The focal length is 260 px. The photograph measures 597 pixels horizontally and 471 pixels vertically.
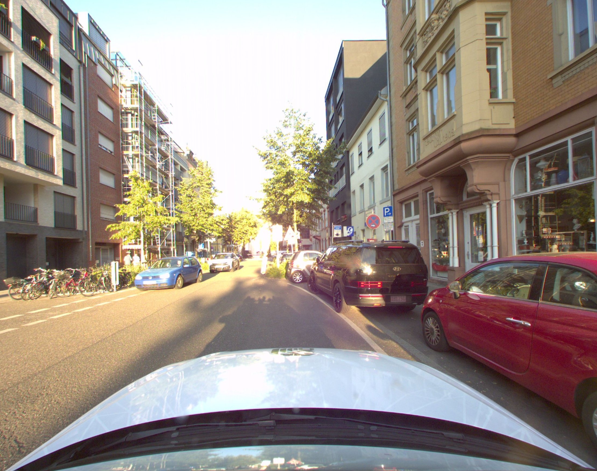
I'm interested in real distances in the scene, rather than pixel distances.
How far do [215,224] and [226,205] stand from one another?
2200 mm

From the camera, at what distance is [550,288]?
2.40 meters

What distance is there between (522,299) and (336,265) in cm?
434

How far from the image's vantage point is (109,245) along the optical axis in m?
22.0

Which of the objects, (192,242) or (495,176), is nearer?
(495,176)

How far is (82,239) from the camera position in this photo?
1770cm

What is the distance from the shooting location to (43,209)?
14.8 meters

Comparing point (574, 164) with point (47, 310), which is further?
point (47, 310)

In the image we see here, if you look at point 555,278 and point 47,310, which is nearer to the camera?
point 555,278

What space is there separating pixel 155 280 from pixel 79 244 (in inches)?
475

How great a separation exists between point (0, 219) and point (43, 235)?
2.38m

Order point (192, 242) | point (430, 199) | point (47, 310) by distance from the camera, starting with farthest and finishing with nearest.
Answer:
point (192, 242) > point (430, 199) > point (47, 310)

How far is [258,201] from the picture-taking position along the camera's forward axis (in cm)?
1828

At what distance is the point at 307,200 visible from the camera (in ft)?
52.6

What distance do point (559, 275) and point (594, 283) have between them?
29cm

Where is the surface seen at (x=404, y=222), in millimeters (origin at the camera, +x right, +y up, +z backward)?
(5590, 637, -14183)

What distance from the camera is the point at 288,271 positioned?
15.2 metres

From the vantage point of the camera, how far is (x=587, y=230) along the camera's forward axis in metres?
6.24

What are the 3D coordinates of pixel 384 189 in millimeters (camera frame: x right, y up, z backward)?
(5251, 2783, -16518)

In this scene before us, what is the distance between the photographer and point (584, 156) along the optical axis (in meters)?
6.07

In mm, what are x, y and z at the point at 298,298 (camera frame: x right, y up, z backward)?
(-29, -1963, -8185)

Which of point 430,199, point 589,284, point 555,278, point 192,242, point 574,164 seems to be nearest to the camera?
point 589,284

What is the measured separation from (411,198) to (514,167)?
5534 mm
